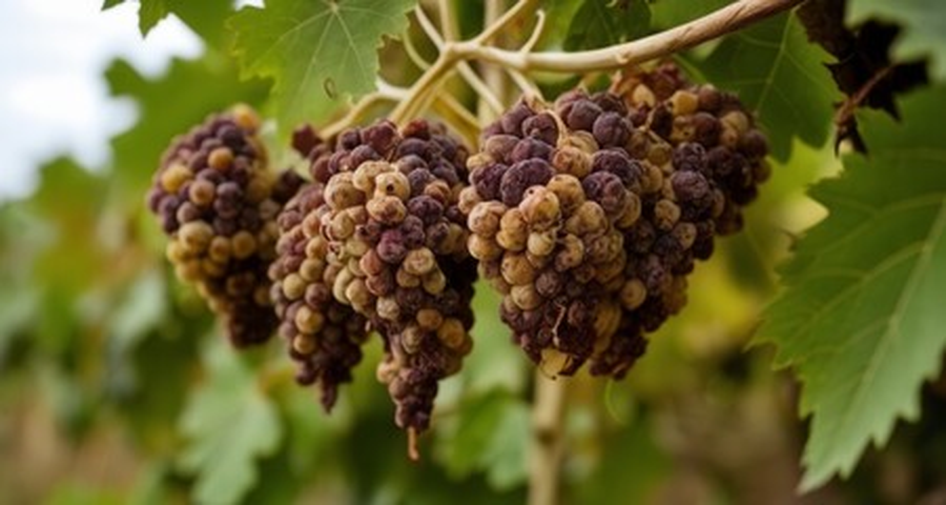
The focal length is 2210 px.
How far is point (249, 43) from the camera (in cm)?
106.4
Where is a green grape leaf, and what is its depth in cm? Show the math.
Pixel: (776, 81)
Endpoints: (738, 32), (827, 137)
Size in the image = √((827 - 738)² + (137 - 32)²) = 138 px
Physical size ≈ 6.9 cm
Depth = focal length × physical size / size in the image = 2210 × 6.9 / 138 = 110.5 cm
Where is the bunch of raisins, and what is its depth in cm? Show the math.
Pixel: (387, 255)
Endpoints: (366, 129), (417, 432)
Size in the image = √((417 - 366)² + (432 - 129)²) = 307 px
Physical size ≈ 13.2 cm
Depth = focal length × physical size / size in the image = 2210 × 13.2 / 307 = 95.0 cm
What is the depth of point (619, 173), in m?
0.918
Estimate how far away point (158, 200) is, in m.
1.106
